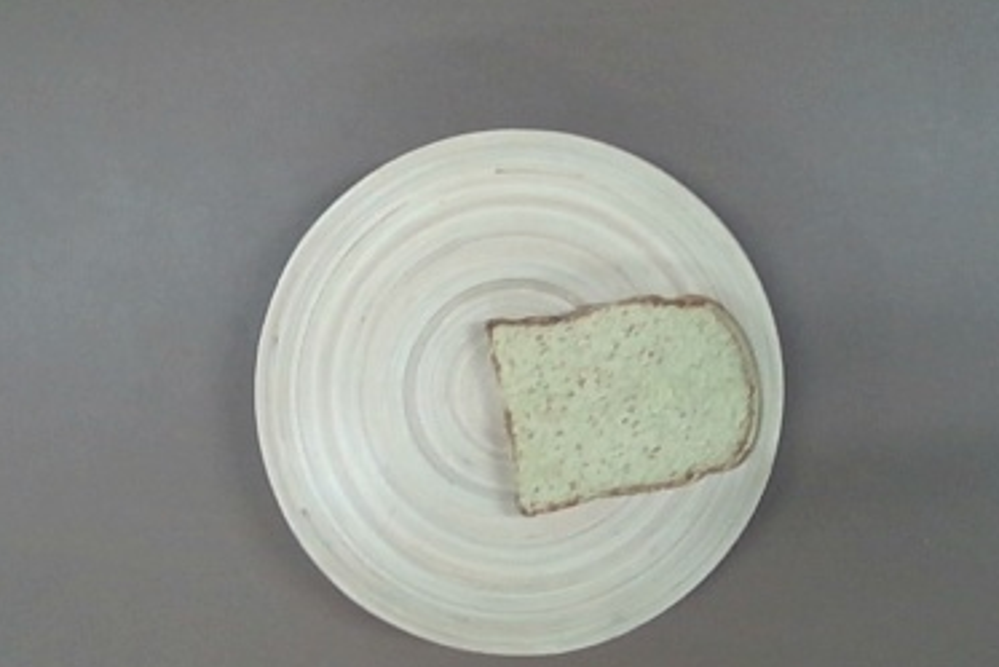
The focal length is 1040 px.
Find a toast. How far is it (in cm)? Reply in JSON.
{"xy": [625, 405], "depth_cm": 59.3}
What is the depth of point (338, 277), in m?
0.606
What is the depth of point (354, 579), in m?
0.622
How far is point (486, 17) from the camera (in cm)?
61.7
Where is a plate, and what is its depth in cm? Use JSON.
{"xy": [378, 421], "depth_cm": 62.2}
